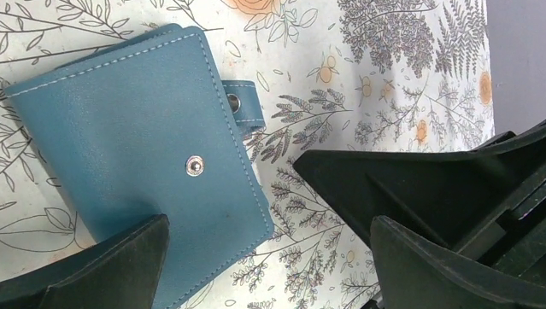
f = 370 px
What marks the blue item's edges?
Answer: A line of light stitching runs along its edges.
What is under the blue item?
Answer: A light surface printed with plants is under the blue item.
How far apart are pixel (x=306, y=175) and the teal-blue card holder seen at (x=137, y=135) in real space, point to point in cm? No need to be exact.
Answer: 8 cm
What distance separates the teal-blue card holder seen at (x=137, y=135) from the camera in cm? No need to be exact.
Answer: 14 cm
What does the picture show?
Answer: A blue leather-like wallet or card holder and a black object lie on a patterned surface, with dark gripper fingers at the bottom edge.
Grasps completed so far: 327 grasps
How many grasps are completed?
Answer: 327 grasps
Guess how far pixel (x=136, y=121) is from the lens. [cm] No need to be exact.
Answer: 14 cm
